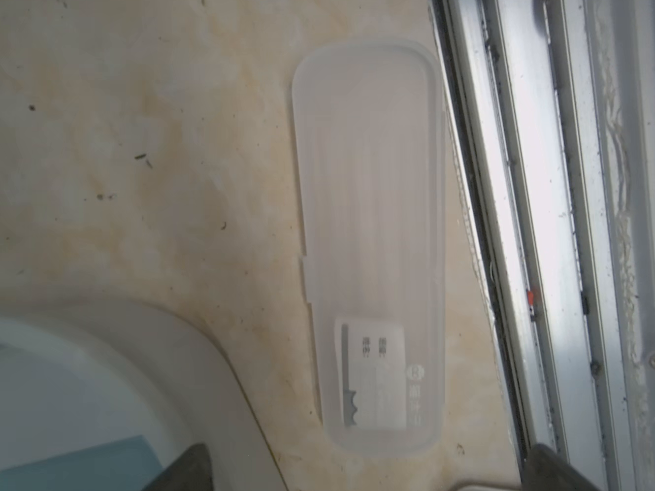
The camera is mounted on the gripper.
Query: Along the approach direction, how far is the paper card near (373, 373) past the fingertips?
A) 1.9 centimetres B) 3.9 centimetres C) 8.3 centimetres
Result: C
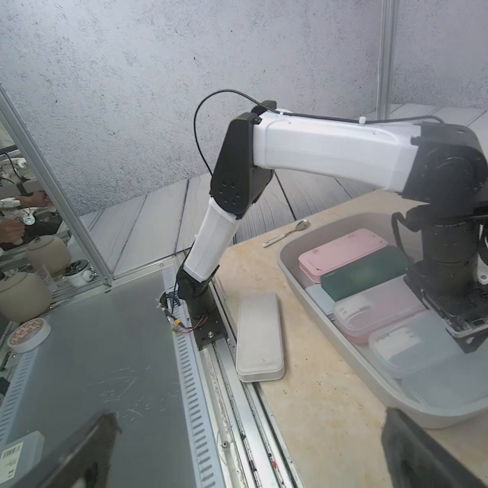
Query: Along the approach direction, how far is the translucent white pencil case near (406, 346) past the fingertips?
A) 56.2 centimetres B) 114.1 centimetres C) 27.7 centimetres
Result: C
